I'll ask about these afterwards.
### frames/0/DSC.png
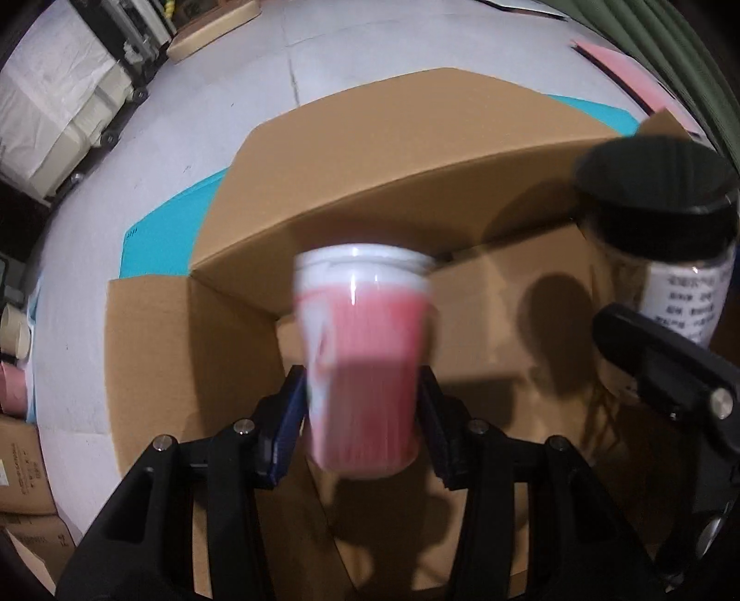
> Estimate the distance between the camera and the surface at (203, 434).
8.3 centimetres.
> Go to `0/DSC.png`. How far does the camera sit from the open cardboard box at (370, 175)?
10.1 centimetres.
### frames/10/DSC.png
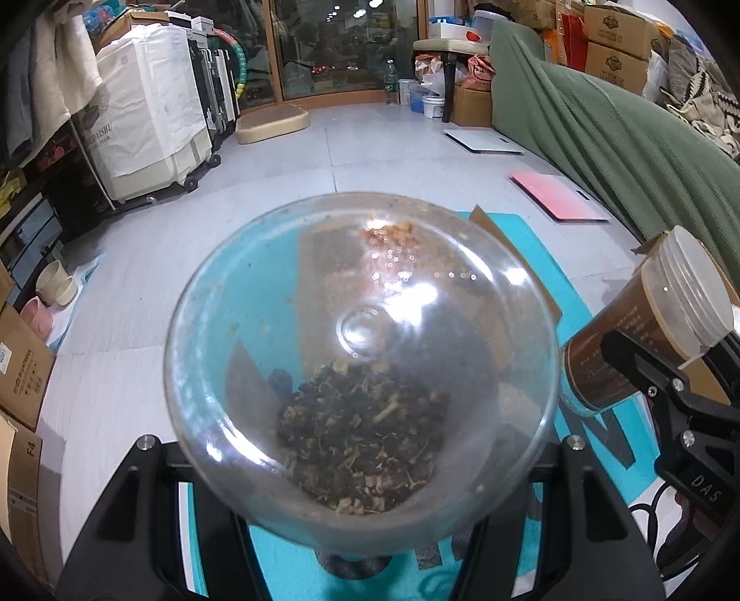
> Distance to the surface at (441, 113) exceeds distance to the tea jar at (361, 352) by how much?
110.8 centimetres.
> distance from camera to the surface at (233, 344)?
6.9 centimetres.
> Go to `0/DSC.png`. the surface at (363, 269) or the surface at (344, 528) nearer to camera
The surface at (363, 269).
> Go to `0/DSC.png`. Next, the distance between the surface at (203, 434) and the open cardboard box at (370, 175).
11.5 centimetres.
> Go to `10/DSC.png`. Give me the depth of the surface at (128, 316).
44.5 centimetres.
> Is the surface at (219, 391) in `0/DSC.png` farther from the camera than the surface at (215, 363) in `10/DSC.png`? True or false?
True.
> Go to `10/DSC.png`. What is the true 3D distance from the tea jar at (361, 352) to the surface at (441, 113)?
150.9 centimetres.
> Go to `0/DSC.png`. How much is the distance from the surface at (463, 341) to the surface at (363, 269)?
9.0 centimetres.
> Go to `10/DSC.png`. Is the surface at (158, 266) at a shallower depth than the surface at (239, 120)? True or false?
True.
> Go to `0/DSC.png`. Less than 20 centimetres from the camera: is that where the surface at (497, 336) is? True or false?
True.
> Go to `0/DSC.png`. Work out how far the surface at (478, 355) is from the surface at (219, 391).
13.3 centimetres.
